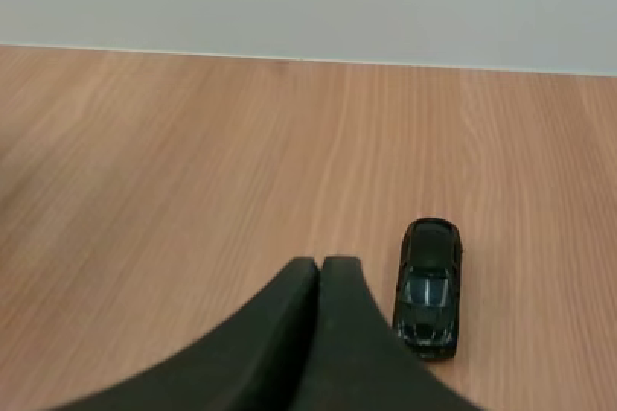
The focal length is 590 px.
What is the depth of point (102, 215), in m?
0.30
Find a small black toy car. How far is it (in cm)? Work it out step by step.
Location: (428, 277)
Endpoints: (396, 286), (459, 289)
Apparent size = sqrt((459 - 396)^2 + (289 - 286)^2) = 63 px
Actual size ≈ 2.6 cm
Distance = focal length * actual size / apparent size = 590 * 2.6 / 63 = 24.3 cm
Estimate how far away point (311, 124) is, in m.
0.37
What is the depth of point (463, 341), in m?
0.25
